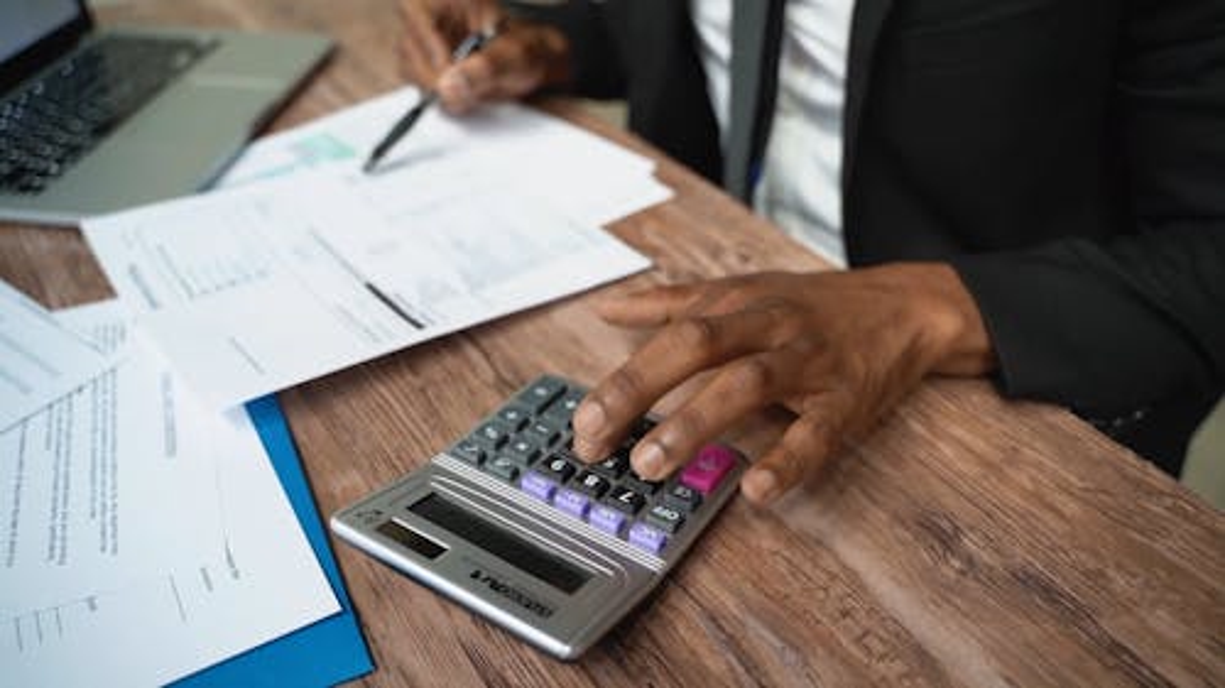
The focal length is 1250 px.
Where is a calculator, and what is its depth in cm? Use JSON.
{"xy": [542, 522], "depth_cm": 46.1}
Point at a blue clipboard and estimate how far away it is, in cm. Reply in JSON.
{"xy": [314, 640], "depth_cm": 43.1}
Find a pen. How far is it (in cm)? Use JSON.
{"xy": [425, 99], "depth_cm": 75.3}
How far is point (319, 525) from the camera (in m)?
0.47
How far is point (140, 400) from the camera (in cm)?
52.8
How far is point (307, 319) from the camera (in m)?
0.56
